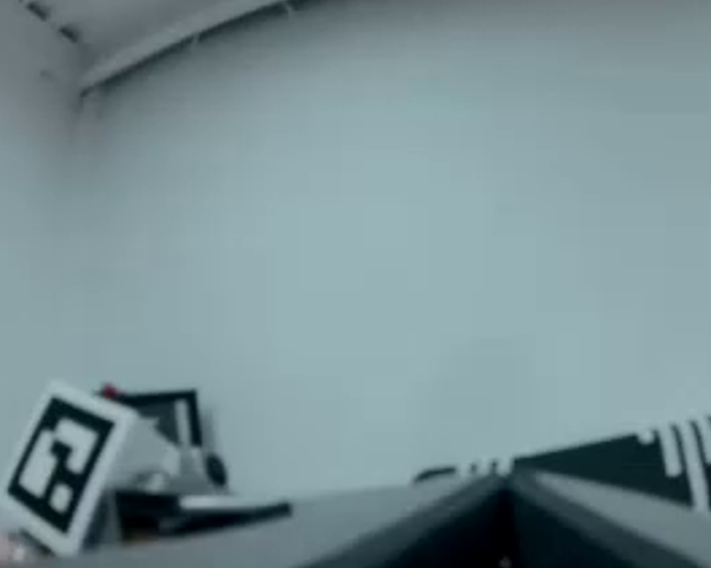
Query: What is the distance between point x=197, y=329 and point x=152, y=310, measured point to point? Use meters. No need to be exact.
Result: 0.3
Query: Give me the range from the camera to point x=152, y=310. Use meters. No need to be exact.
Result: 1.8
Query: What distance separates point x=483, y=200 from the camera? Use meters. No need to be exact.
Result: 1.3
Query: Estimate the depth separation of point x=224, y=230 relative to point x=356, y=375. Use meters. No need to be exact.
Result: 0.3
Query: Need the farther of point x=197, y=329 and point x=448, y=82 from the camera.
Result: point x=197, y=329
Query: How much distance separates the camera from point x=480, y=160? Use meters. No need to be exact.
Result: 1.4
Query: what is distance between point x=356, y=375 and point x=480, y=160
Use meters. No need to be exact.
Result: 0.9
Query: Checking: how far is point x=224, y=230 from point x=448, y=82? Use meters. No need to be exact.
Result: 1.1
